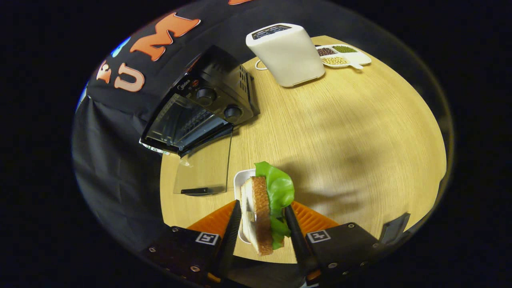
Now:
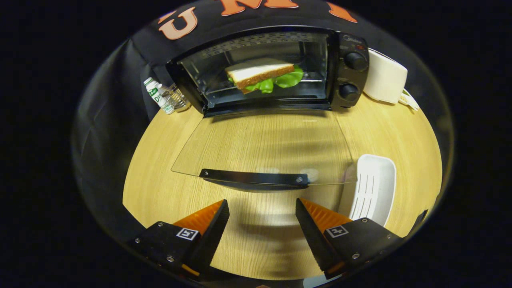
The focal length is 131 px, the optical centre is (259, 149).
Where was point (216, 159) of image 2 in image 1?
[193, 181]
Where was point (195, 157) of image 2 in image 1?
[185, 182]
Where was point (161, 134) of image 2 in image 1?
[169, 169]
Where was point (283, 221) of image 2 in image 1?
hidden
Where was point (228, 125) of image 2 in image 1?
[195, 157]
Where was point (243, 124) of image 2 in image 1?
[200, 154]
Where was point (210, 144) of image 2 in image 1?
[191, 171]
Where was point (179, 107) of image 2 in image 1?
hidden
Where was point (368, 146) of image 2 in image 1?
[272, 149]
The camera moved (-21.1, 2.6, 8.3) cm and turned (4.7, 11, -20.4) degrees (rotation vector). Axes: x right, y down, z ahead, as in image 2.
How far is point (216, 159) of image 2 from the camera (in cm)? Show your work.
In image 1: (193, 181)
Lens distortion: too large to triangulate
Estimated depth ≈ 22.0 cm
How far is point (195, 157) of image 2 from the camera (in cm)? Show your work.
In image 1: (185, 182)
Lens distortion: too large to triangulate
Estimated depth ≈ 23.2 cm
